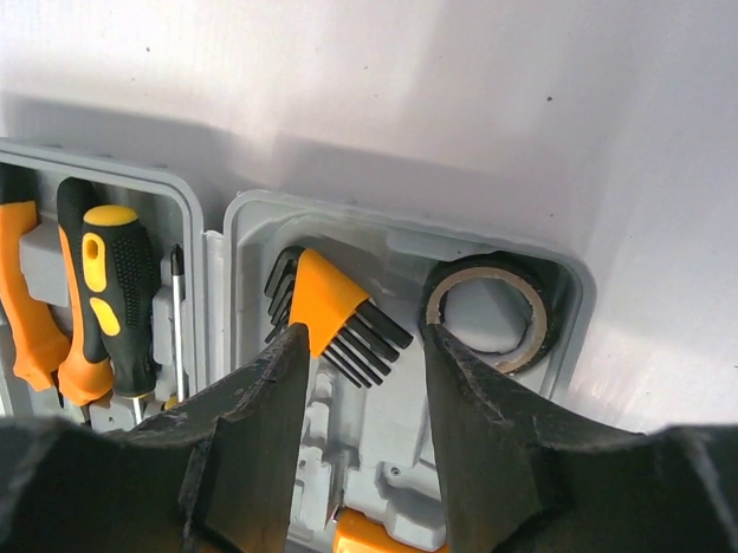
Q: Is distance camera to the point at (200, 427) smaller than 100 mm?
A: yes
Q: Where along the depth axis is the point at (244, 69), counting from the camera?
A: 162 mm
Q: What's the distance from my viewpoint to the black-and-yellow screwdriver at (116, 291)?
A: 173 mm
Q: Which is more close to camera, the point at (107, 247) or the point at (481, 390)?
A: the point at (481, 390)
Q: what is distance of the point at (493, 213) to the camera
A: 153 mm
